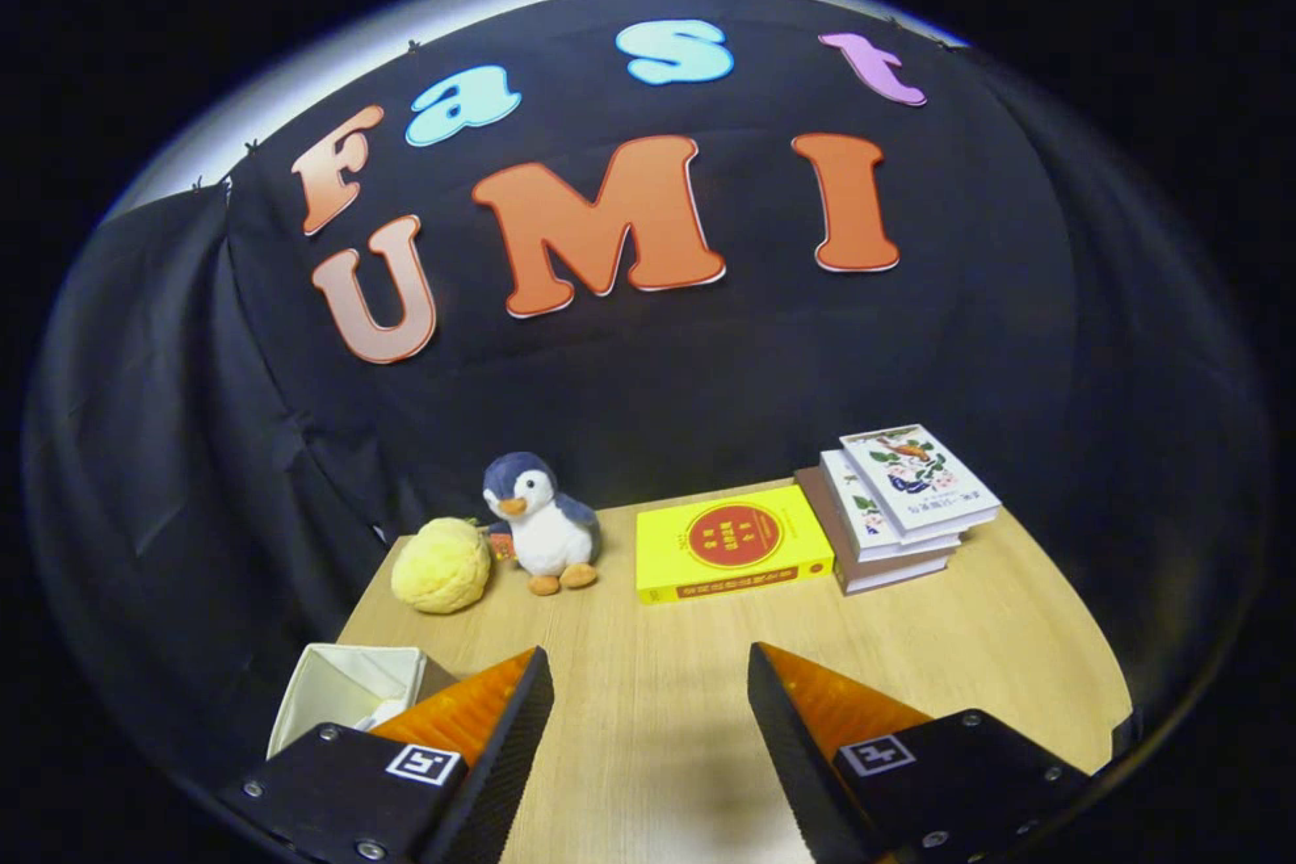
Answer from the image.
Input: Do you think the wooden table at x=655, y=764 or the yellow fluffy ball at x=441, y=565 is closer to the camera? Reply in plain English.
Output: Closer: the wooden table
Input: So how far away from us is the yellow book at x=732, y=548 in this picture? Reply in plain English.
Output: Roughly 554 millimeters from the viewpoint.
Input: length the yellow book at x=732, y=548 please
Reply in plain English.
Output: I'd guess 258 millimeters.
Input: camera to the penguin plush at x=544, y=521 distance pls
Reply in plain English.
Output: 578 millimeters from the camera.
